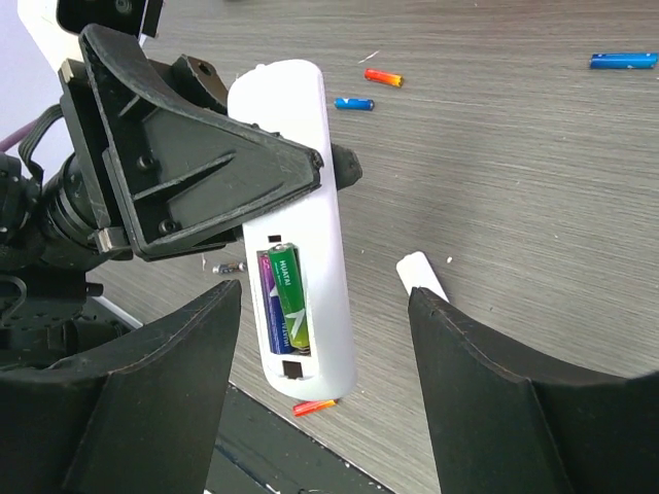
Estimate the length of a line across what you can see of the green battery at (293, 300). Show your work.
Physical size ≈ 4.4 cm
Edge pixels: (281, 245), (304, 349)
Size in the image = √((304 − 281)² + (349 − 245)²) = 107 px
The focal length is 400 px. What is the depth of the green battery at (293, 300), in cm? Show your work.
Depth = focal length × physical size ÷ size in the image = 400 × 4.4 ÷ 107 = 16.4 cm
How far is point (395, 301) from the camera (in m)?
0.35
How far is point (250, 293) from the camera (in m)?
0.42
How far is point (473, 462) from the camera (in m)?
0.09
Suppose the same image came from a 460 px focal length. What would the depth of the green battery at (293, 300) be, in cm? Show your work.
Depth = focal length × physical size ÷ size in the image = 460 × 4.4 ÷ 107 = 18.9 cm
